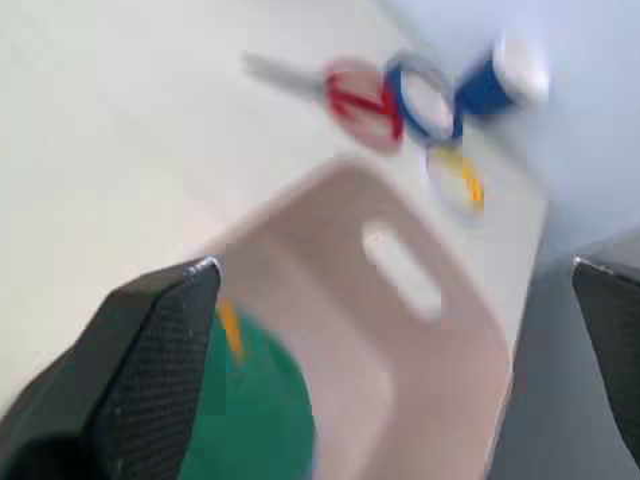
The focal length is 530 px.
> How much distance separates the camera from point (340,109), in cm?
47.1
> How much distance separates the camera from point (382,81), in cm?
53.7
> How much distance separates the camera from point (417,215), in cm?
29.0
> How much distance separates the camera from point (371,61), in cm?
53.7
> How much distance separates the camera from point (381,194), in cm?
29.3
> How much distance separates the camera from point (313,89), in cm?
45.8
